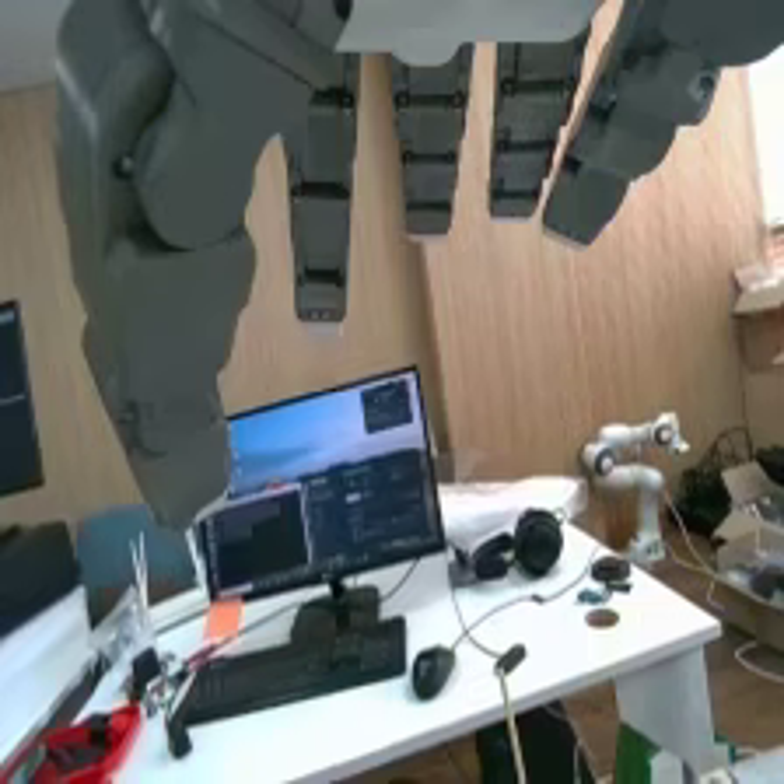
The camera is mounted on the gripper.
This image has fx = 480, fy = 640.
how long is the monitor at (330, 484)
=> In real life, the monitor at (330, 484) is about 452 millimeters long.
